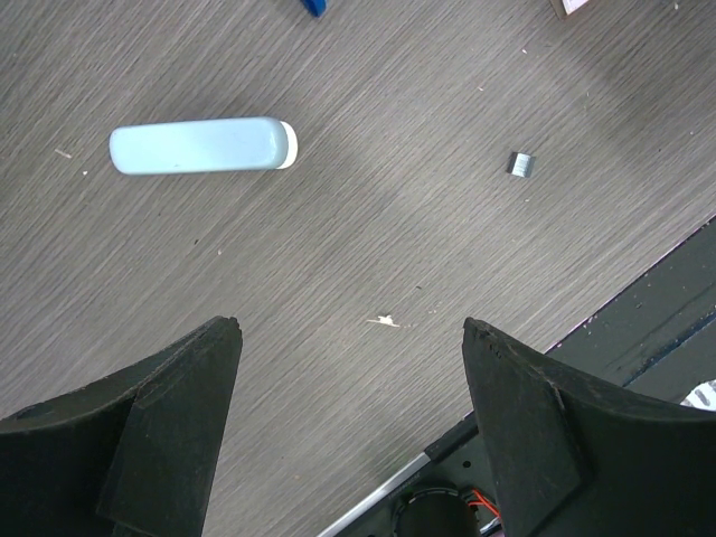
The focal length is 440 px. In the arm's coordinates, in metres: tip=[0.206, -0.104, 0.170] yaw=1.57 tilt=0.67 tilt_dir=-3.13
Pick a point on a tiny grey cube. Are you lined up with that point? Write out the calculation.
Tiny grey cube: pixel (520, 167)
Going straight down, the gripper lands at: (354, 249)
Gap right in the picture: about 0.110 m
Gap up in the picture: about 0.055 m
Picture right, in the arm's axes = (cos(yaw), sin(yaw)) = (cos(1.57), sin(1.57)) = (0.001, 1.000)
Picture up, in the arm's axes = (-sin(yaw), cos(yaw)) = (-1.000, 0.001)
Move = gap right * picture right + gap up * picture up = 0.110 * (0.001, 1.000) + 0.055 * (-1.000, 0.001) = (-0.055, 0.110) m
Goal = tip + move = (0.206, -0.104) + (-0.055, 0.110) = (0.151, 0.006) m
Distance to move = sqrt((-0.055)^2 + 0.110^2) = 0.123 m
Lined up (within 0.02 m)? 0.123 >= 0.02, so no
